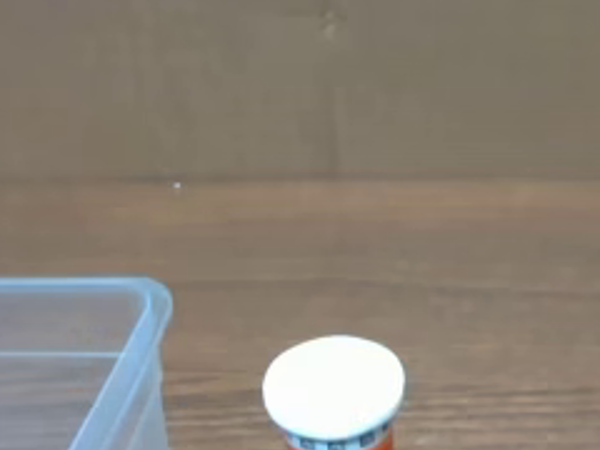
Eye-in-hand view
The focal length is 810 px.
1. Could you estimate how far the spot at (293, 411) is from the camera? A rough figure will do.
around 19 centimeters
2. What distance is the spot at (98, 358) from the camera at? A rough figure will do.
around 33 centimeters
3. Depth reading at the spot at (558, 261)? A rough figure will do.
around 50 centimeters
4. what depth is the spot at (158, 448) at
A rough figure will do.
around 32 centimeters
5. Please tell me the depth of the spot at (378, 416) as seen from the camera. A rough figure will do.
around 19 centimeters
